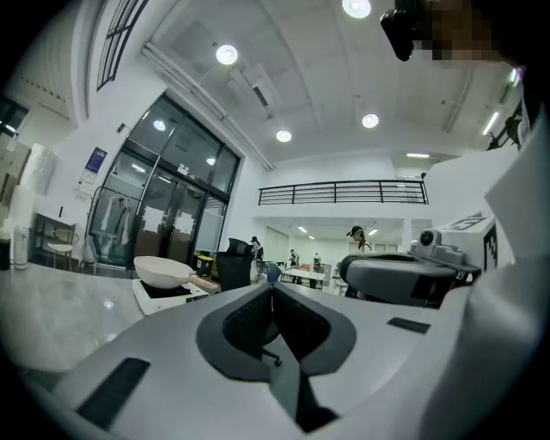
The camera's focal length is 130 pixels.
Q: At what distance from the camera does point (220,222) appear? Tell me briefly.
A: The z-distance from the camera to point (220,222) is 3.98 m.
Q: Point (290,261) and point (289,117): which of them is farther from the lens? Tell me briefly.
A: Between point (290,261) and point (289,117), the more distant from the lens is point (290,261).
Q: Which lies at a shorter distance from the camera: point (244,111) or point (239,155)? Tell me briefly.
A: Of point (244,111) and point (239,155), the one in front from the camera's view is point (244,111).
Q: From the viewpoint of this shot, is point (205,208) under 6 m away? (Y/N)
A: Y
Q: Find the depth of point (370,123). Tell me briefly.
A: The camera sees point (370,123) at a depth of 2.63 m.
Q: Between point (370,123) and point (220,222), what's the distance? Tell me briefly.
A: Measured point to point, point (370,123) and point (220,222) are 5.41 m apart.
